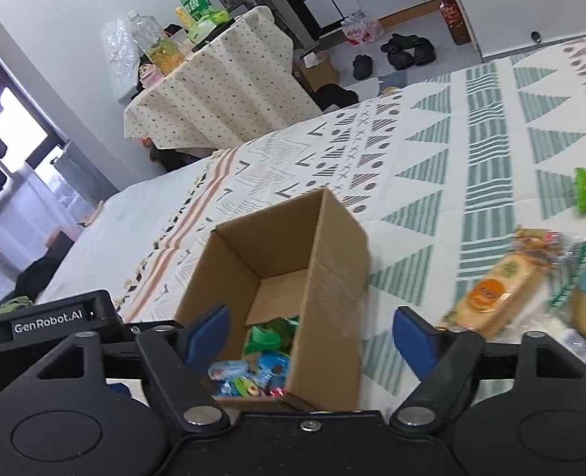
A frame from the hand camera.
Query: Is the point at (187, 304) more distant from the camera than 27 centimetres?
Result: Yes
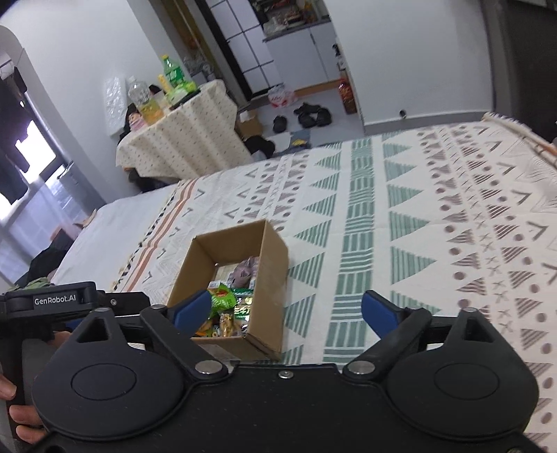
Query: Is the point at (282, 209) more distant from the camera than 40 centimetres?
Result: Yes
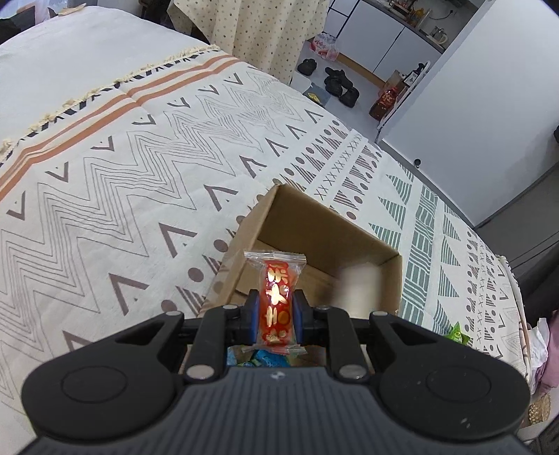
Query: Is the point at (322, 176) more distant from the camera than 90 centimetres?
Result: No
